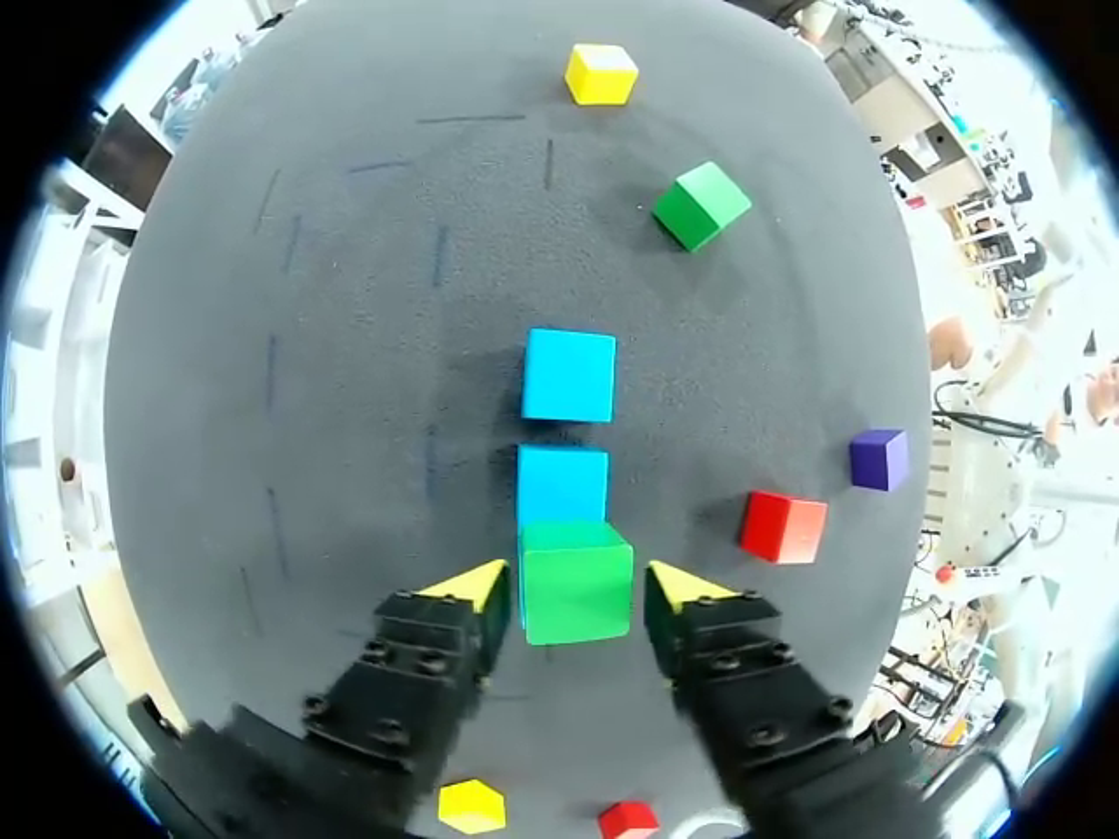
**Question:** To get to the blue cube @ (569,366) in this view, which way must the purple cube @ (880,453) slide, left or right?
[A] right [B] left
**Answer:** B

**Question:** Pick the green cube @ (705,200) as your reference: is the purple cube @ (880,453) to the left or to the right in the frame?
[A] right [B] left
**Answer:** A

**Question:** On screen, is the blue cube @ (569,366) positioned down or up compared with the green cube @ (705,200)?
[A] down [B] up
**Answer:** A

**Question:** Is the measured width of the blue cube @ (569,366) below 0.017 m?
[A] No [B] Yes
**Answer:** A

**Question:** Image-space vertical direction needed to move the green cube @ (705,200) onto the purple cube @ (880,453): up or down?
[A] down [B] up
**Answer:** A

